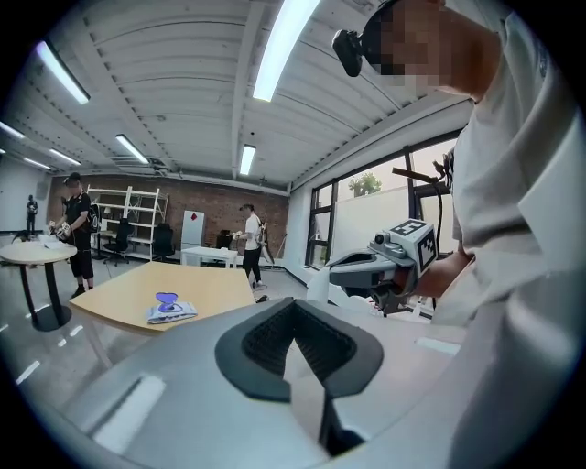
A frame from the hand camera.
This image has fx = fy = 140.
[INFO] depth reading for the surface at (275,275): 4.3 m.
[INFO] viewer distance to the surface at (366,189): 2.6 m.
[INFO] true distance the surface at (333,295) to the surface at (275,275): 2.3 m.
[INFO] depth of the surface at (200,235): 3.6 m.
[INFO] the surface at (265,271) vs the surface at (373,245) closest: The surface at (373,245).
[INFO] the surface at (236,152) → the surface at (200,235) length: 2.5 m.
